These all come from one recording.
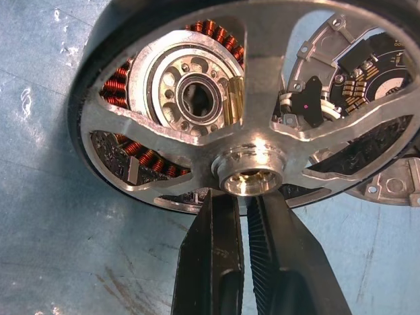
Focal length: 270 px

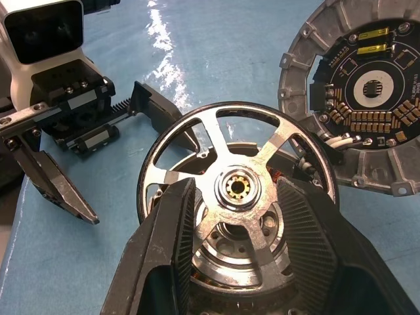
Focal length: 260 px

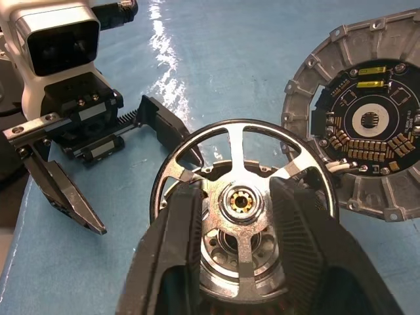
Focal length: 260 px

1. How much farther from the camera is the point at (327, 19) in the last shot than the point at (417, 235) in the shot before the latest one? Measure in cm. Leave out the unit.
20.4
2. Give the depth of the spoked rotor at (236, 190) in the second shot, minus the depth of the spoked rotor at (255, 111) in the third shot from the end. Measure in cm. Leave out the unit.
4.8
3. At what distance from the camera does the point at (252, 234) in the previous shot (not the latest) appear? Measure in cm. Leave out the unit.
10.2
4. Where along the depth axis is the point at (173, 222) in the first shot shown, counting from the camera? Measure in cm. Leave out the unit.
13.7
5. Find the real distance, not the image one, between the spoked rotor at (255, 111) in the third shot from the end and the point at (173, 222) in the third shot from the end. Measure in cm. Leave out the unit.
9.4
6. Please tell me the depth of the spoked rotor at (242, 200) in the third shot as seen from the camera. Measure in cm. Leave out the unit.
10.5
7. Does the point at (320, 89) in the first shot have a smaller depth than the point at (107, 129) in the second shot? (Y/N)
Y
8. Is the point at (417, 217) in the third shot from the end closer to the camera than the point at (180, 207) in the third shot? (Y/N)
N
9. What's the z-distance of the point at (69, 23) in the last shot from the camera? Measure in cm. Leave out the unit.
14.1
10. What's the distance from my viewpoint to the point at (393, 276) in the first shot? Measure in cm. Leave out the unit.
26.3
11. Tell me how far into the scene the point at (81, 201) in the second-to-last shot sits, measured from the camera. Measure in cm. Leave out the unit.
14.8
